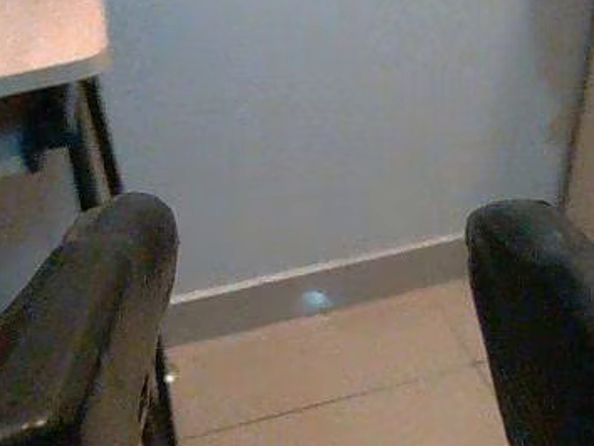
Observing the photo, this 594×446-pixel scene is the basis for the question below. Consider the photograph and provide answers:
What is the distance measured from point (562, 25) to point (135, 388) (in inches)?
41.20

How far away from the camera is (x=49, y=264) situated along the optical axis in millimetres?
79

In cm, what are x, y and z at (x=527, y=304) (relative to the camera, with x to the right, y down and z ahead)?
(2.7, 0.9, 8.3)

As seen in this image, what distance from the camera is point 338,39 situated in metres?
0.913

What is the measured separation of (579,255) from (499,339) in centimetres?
2.0

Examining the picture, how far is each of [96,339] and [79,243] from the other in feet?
0.059

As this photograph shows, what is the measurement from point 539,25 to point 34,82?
2.596 feet

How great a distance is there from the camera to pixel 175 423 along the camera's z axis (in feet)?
3.411

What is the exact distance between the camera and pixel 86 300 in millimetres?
70

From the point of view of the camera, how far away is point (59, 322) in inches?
2.66

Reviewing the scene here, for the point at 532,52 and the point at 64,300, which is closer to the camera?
the point at 64,300

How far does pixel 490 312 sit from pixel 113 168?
0.807 meters

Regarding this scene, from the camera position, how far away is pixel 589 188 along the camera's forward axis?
1.053 m

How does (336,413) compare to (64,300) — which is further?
(336,413)

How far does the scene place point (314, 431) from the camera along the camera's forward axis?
1.016 m

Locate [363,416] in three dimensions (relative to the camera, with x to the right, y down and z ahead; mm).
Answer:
(95, 278, 1027)

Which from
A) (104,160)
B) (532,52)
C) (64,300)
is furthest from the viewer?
(532,52)

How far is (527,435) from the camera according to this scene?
8.7 centimetres

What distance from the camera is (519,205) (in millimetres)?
96

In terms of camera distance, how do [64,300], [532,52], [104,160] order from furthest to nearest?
[532,52], [104,160], [64,300]

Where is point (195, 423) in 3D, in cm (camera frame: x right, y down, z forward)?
(-15.0, 29.3, 103.6)
